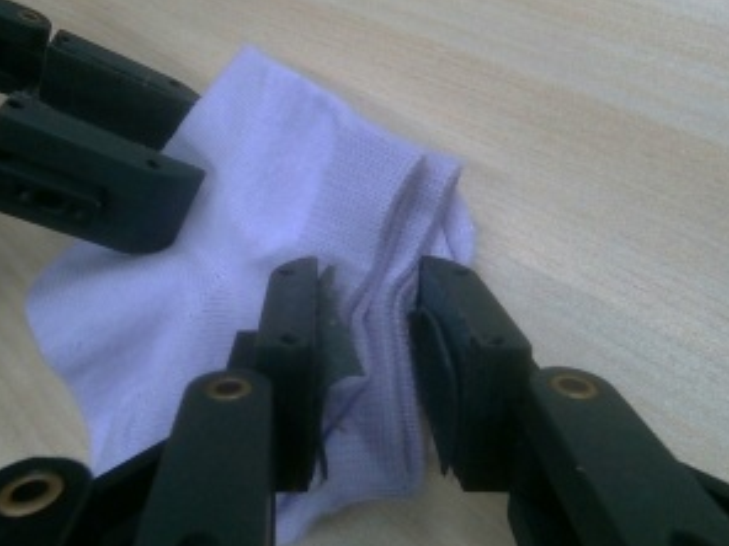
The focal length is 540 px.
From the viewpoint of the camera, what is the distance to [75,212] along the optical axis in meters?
0.115

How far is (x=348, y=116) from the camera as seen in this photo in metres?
0.102

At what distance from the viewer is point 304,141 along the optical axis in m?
0.103

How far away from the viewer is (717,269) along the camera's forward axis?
0.366 feet

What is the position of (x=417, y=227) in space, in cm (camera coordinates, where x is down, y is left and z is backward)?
(-0.8, -0.9, -9.6)

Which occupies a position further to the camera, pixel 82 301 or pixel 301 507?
pixel 82 301

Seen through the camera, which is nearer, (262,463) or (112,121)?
(262,463)

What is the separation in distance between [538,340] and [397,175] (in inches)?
1.87

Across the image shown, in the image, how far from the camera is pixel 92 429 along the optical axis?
11.6 centimetres

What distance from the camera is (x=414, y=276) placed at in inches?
3.75

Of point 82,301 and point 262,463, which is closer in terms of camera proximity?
point 262,463

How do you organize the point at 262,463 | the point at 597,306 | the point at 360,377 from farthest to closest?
the point at 597,306
the point at 360,377
the point at 262,463

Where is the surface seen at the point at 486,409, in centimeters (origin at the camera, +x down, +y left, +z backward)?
(1.7, -1.5, -7.0)

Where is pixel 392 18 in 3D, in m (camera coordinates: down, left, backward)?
(-0.070, -0.007, -0.146)

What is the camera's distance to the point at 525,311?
11.7 centimetres

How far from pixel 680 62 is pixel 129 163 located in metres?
0.125

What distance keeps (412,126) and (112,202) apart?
0.244ft

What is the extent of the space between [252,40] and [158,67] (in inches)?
1.24

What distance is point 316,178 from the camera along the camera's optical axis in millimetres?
100

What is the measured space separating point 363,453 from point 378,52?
0.105 m

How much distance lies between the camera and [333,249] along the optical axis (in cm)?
9.5

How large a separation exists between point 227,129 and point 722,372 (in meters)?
0.109

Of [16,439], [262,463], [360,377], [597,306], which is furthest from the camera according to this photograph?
[16,439]
